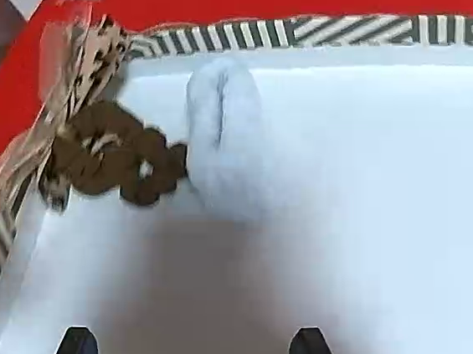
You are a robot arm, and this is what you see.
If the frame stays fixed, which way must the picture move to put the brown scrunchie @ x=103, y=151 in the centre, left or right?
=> right
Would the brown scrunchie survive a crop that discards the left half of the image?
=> no
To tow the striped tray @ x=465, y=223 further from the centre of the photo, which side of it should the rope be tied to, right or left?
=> right
